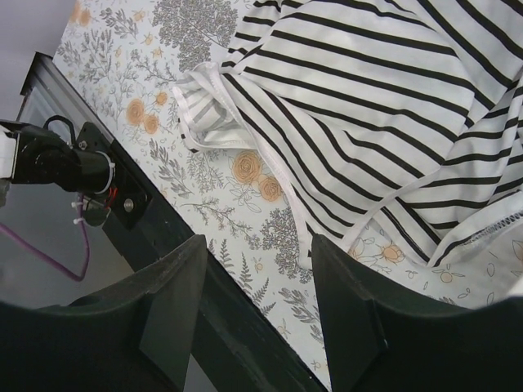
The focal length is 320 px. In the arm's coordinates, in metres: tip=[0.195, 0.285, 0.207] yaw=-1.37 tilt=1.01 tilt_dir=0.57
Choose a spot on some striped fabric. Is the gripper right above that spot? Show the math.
Striped fabric: pixel (378, 106)
Where the gripper would land: (351, 226)
Gap right in the image ≈ 0.025 m
Gap up in the image ≈ 0.105 m
Image right, in the arm's axes = (cos(yaw), sin(yaw)) = (cos(-1.37), sin(-1.37)) = (0.199, -0.980)
Image up, in the arm's axes = (-sin(yaw), cos(yaw)) = (0.980, 0.199)
Move = gap right * image right + gap up * image up = 0.025 * (0.199, -0.980) + 0.105 * (0.980, 0.199) = (0.108, -0.004) m
Target = tip + move = (0.195, 0.285) + (0.108, -0.004) = (0.303, 0.281) m
Distance to move = sqrt(0.108^2 + (-0.004)^2) = 0.108 m
Lined up (within 0.02 m)? 0.108 >= 0.02, so no
